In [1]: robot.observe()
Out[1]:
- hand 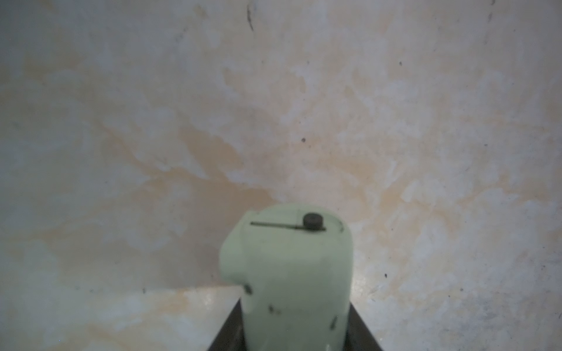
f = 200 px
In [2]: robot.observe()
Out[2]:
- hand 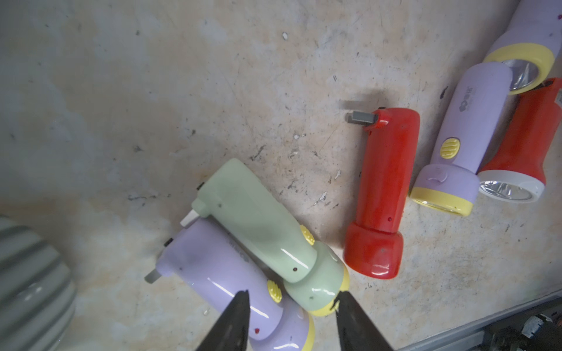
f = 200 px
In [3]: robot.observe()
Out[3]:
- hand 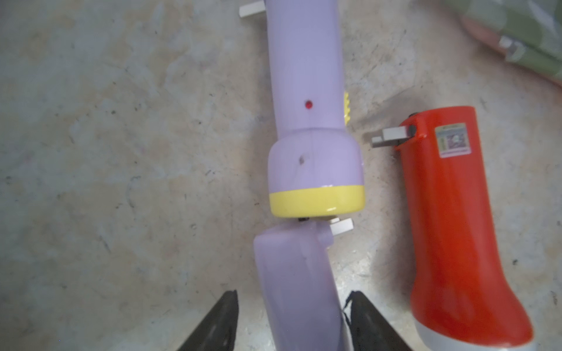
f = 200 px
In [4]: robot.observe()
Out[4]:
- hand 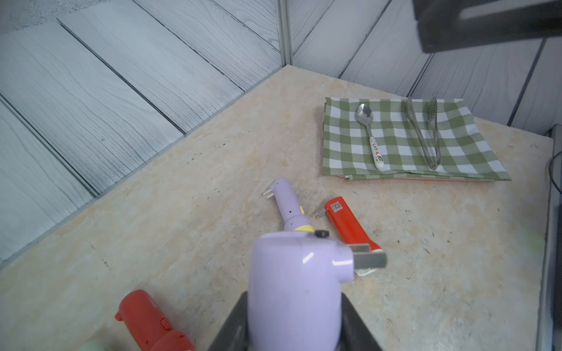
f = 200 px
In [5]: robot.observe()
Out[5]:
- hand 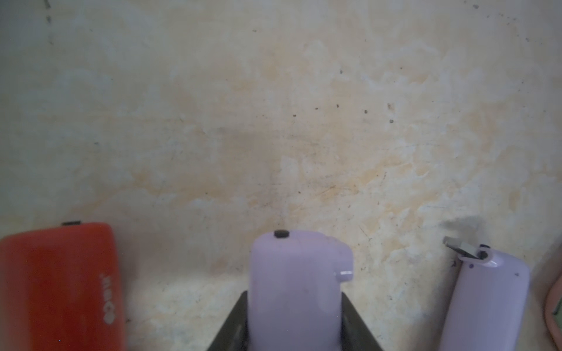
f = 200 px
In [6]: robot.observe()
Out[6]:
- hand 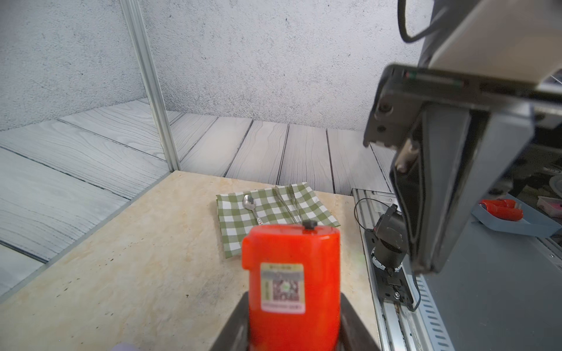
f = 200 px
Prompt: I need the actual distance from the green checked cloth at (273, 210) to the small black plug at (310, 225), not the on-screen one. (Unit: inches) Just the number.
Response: 20.2

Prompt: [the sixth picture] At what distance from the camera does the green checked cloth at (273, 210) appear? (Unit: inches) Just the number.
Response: 22.9

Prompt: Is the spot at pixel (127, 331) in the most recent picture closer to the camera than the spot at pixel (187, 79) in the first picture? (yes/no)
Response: no

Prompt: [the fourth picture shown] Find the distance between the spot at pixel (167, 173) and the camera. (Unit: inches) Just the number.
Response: 16.5

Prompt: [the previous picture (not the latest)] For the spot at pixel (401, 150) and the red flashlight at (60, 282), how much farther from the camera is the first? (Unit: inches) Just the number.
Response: 2.8

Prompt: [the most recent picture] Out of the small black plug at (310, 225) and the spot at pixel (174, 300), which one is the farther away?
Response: spot at pixel (174, 300)

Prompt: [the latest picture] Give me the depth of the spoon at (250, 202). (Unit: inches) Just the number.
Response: 22.8

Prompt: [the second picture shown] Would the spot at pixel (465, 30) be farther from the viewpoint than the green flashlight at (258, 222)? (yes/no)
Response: yes

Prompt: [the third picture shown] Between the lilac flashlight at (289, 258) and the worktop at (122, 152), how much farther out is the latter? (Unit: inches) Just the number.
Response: 0.9

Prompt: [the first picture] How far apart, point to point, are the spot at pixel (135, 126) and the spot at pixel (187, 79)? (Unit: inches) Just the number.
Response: 1.1

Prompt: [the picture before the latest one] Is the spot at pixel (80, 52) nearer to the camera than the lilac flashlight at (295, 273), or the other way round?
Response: lilac flashlight at (295, 273)

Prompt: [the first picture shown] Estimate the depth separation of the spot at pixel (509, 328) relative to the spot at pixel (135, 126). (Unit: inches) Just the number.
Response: 3.0

